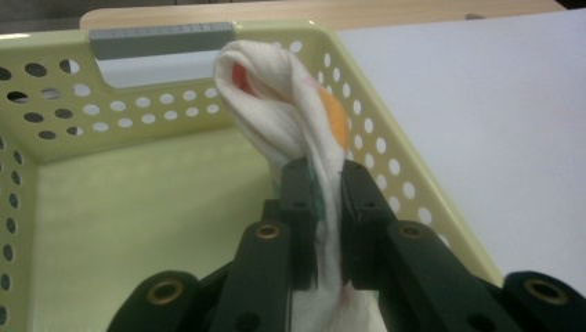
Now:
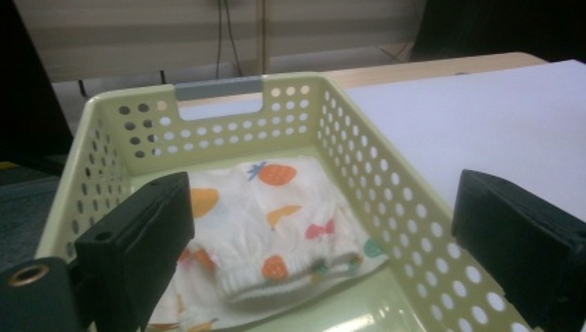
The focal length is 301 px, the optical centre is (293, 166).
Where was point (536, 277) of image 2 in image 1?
on the gripper
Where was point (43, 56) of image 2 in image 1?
out of view
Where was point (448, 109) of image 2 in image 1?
[459, 70]
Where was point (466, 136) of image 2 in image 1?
[478, 109]
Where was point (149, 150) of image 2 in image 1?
[63, 128]
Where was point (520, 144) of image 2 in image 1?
[534, 122]
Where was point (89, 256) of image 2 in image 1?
on the gripper
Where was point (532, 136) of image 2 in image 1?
[547, 111]
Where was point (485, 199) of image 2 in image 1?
on the gripper
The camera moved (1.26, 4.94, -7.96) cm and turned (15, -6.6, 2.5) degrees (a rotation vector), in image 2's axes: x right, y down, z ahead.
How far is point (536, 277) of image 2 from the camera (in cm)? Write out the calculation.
Match in image 1: it moves with the camera, so can't triangulate
Depth ≈ 6.7 cm
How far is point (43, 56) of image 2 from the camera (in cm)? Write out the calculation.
Match in image 1: out of view, so can't triangulate
Depth ≈ 113.7 cm
